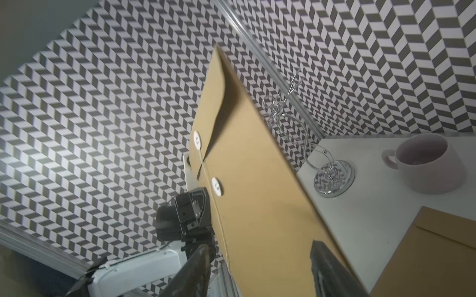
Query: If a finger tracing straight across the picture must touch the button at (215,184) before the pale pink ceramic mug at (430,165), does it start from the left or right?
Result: left
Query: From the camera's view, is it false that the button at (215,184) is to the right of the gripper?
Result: yes
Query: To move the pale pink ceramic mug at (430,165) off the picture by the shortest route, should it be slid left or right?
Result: right
